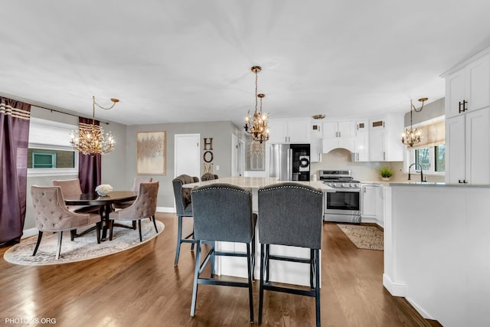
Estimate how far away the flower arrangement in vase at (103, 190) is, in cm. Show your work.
Opposite edges: (95, 189), (113, 189)
Real span ~ 31.1 cm
Apparent span = 113 - 95 = 18 px
Focal length ~ 210 px
Depth = focal length * real span / apparent span = 210 * 31.1 / 18 = 362.8 cm
